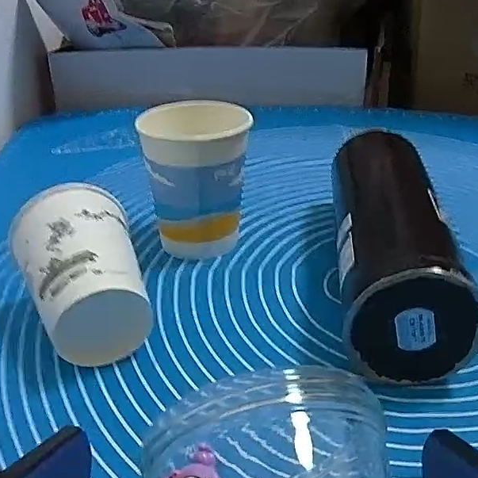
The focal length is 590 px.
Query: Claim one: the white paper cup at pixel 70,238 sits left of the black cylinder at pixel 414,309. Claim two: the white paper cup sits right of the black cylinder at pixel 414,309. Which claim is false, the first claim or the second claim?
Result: the second claim
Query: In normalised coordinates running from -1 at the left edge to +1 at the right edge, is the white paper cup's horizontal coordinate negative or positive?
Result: negative
